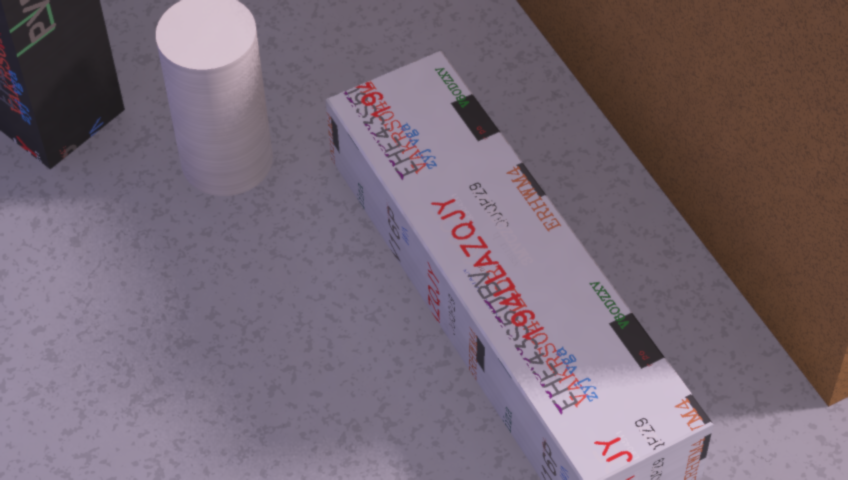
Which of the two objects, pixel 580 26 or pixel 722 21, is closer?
pixel 722 21

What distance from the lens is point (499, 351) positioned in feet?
1.990

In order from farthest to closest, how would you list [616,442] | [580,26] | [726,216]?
[580,26] > [726,216] > [616,442]

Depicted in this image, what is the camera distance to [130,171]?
0.697 metres

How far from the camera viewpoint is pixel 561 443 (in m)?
0.587

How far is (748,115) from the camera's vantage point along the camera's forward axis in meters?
0.600

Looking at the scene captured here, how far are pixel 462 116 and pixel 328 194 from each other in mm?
61

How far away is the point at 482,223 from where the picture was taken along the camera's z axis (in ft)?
2.086

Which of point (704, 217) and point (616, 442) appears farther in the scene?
point (704, 217)

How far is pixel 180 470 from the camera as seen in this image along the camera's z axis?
2.048 ft

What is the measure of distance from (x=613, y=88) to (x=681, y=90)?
55mm

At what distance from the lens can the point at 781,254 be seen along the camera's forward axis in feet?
2.032

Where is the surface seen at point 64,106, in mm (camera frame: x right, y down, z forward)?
(-130, -48, 682)

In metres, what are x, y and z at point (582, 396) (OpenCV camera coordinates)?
(0.050, 0.050, 0.596)

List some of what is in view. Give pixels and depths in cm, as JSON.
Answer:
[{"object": "cylinder", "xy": [216, 94], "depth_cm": 64.3}]

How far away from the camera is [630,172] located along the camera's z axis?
693 mm

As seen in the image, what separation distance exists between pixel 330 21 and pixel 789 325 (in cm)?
22.2

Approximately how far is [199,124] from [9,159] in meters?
0.089
